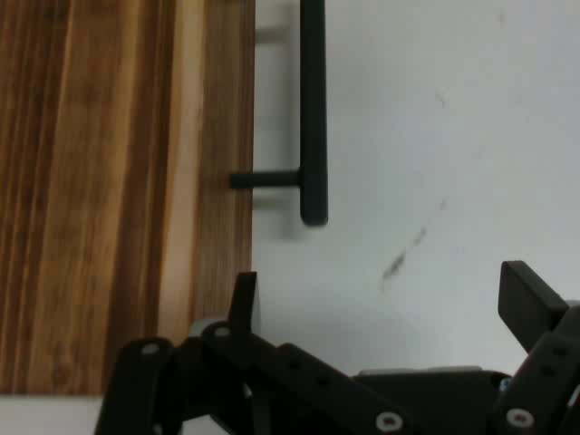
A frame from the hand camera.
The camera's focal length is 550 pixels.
Prompt: What is the distance between the camera and point [225, 345]?
Response: 12.9 centimeters.

Prompt: So how far away from us is point [269, 227] in this picture?
Response: 35.1 centimeters.

Prompt: What's the spatial distance between point [420, 345] and point [269, 227]?
Response: 11.6 centimeters.

Prompt: How distant is point [225, 345] from point [420, 22]?
Response: 31.0 centimeters.

